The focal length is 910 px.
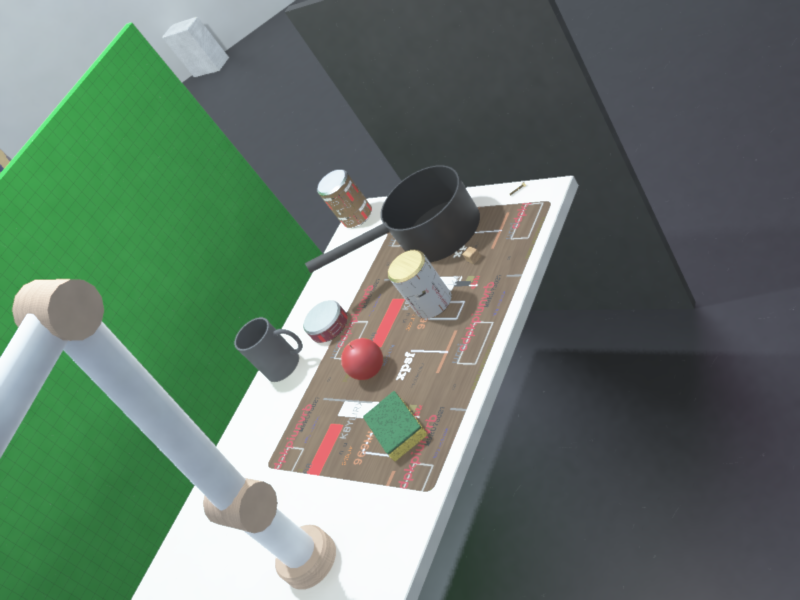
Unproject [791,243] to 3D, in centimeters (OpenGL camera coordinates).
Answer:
(91.3, 13.2, -211.2)

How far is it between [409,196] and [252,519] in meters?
0.784

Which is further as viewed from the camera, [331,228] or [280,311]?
[331,228]

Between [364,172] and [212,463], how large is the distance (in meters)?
2.197

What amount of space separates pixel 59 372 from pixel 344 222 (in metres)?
0.646

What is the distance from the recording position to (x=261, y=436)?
1652mm

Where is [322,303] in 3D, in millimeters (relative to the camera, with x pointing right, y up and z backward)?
(-151, -7, -1761)

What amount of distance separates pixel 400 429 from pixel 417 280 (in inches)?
10.53

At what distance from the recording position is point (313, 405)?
5.359 ft

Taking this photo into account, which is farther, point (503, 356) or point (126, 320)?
point (126, 320)

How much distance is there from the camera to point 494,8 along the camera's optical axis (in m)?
1.659

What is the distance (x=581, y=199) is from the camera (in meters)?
1.981

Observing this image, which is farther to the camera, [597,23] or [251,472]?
[597,23]

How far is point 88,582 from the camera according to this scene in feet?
5.711

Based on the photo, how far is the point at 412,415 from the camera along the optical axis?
4.766 feet

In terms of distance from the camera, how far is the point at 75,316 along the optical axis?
3.420 ft

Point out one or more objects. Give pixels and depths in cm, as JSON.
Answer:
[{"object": "pot", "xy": [415, 210], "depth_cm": 182.4}]

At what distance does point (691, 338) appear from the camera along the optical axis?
2081 mm
